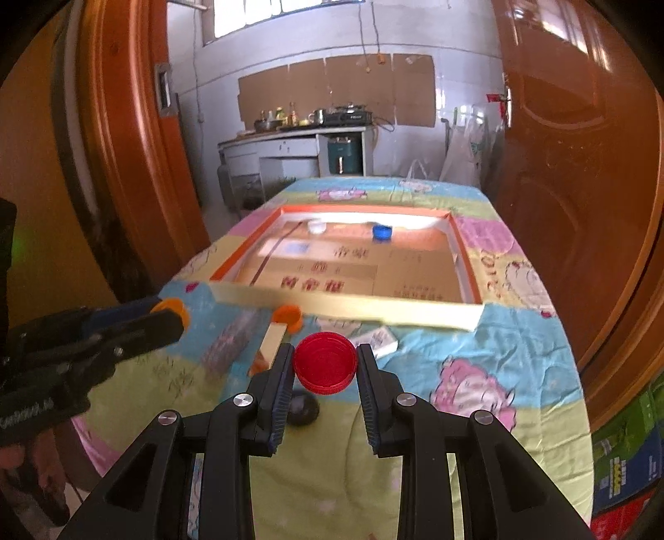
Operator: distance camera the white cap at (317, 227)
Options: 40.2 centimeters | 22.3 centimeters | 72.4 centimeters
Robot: 40.2 centimeters
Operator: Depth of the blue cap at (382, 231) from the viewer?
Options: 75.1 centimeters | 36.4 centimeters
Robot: 36.4 centimeters
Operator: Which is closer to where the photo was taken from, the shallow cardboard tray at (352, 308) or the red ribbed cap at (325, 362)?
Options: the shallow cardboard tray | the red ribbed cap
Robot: the red ribbed cap
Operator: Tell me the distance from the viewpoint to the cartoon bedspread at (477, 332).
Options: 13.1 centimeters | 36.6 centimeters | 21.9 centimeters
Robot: 21.9 centimeters
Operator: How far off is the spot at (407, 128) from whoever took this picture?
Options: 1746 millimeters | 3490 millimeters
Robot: 1746 millimeters
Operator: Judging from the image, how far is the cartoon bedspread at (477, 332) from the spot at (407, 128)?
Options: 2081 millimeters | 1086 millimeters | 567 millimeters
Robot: 2081 millimeters
